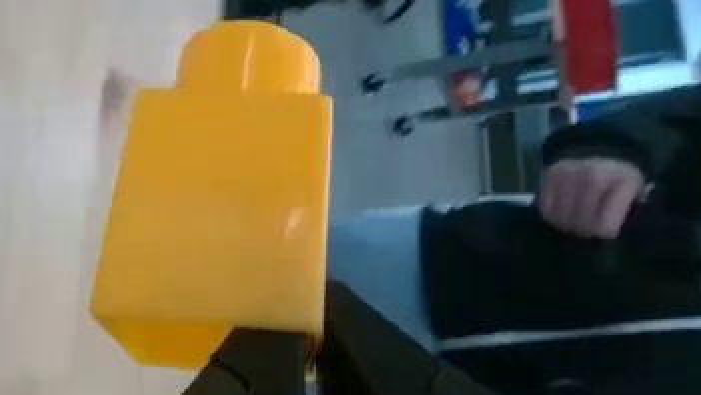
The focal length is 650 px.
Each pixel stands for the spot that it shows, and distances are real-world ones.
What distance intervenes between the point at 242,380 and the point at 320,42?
9.552 feet

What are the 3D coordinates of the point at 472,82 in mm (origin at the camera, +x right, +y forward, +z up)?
(620, 3520, 601)

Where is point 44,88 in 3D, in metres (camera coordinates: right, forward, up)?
(-0.116, 0.231, 0.042)

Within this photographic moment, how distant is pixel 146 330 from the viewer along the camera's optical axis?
3.49 inches

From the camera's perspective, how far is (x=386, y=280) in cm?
75.0

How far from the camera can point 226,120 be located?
0.098 m

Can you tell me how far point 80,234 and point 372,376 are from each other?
0.202 meters

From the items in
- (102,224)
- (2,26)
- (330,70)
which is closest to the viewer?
(2,26)

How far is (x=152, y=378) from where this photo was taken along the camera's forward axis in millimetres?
279

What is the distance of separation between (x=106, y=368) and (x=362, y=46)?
3.297 metres

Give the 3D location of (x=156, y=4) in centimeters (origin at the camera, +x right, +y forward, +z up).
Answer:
(-9.6, 31.1, 9.6)

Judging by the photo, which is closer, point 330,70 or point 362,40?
point 330,70

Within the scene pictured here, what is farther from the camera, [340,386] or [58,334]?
[58,334]

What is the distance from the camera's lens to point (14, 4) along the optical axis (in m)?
0.221

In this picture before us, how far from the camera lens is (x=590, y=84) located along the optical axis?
285.9 centimetres

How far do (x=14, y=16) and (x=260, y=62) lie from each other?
0.536 feet

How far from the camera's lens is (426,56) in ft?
12.529

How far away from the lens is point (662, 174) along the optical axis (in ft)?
2.089

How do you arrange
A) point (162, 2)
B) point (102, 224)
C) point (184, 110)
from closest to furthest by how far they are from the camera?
point (184, 110) < point (102, 224) < point (162, 2)

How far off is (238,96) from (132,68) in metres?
0.208

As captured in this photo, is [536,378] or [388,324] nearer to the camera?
[388,324]

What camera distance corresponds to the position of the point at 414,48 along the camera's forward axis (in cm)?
383.9

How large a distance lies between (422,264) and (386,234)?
0.056 metres
